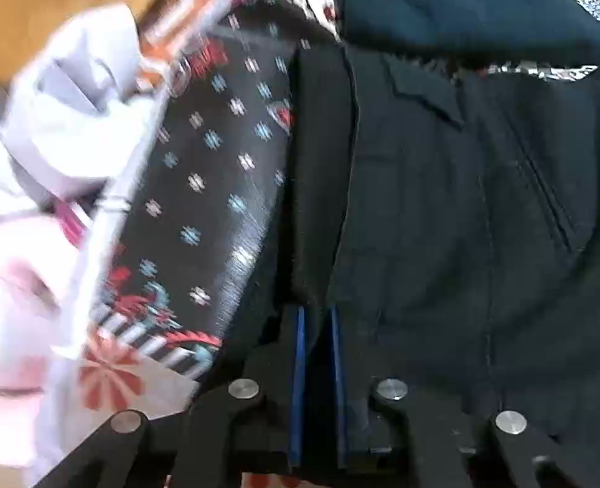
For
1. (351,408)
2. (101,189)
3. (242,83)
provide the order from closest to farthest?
(351,408) → (242,83) → (101,189)

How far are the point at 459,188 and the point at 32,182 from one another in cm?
29.1

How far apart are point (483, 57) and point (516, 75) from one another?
0.07 metres

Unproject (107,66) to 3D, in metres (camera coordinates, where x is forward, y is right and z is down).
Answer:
(0.217, -0.133, -0.118)

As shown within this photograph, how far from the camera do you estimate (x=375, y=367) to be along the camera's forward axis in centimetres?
9.1

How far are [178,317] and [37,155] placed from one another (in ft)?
0.49

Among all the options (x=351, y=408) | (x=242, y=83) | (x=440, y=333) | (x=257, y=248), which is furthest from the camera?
(x=242, y=83)

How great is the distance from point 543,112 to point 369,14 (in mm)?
135

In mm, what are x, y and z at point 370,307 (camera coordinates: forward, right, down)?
(125, 23, 21)

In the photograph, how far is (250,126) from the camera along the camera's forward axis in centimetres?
16.0

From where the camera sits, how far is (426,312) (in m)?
0.13

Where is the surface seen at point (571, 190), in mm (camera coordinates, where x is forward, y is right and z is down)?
(142, 124, -23)

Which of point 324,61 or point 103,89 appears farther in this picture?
point 103,89

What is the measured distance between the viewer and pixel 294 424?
73 millimetres

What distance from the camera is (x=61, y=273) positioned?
0.22m

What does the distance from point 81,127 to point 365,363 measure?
0.22 m

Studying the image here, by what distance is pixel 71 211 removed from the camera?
0.718 ft

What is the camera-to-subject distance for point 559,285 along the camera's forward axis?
126 mm

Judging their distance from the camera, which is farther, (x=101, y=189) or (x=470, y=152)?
(x=101, y=189)

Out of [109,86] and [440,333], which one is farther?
[109,86]

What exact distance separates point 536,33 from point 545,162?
0.16m

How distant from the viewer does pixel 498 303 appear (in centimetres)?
12.8

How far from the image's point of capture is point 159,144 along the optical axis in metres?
0.18
